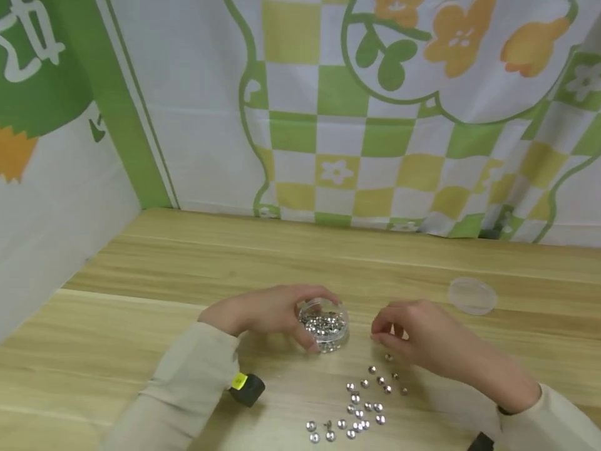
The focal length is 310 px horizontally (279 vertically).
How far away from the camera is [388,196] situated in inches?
21.97

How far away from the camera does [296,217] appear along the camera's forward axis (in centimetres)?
62.1

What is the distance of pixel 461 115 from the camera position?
429mm

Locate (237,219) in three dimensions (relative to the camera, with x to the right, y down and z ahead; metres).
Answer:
(-0.128, -0.015, 0.638)

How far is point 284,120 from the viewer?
464mm

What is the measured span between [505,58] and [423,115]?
0.119 m

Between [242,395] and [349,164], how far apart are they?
1.256 ft

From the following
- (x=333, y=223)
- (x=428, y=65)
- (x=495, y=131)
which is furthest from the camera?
(x=333, y=223)

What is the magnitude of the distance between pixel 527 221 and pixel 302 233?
417 mm

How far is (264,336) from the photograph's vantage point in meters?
0.426

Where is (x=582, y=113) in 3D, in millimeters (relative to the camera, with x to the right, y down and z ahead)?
(406, -179, 418)

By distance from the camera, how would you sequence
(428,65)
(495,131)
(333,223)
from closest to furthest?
(428,65), (495,131), (333,223)

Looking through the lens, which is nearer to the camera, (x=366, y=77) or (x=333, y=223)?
(x=366, y=77)

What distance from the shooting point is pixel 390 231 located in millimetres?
606

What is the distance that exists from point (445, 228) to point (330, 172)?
262 mm

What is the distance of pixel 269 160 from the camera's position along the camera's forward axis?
0.523 m

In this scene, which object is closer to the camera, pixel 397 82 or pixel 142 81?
pixel 397 82

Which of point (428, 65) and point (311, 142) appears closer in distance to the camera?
point (428, 65)

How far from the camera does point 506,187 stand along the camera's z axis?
556 mm

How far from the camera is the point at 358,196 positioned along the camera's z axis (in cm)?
55.9

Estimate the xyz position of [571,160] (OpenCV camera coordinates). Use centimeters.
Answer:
(42.0, -11.1, 44.9)

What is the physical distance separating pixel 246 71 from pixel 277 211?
0.283 metres

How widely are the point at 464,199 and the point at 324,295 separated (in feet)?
1.066
